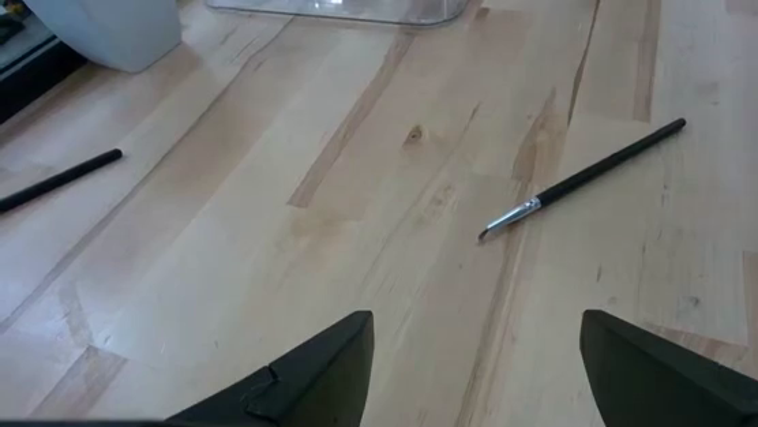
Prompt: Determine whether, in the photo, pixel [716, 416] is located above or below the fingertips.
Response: below

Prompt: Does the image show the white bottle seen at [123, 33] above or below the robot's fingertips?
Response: above

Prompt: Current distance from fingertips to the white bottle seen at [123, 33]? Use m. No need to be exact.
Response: 0.33 m

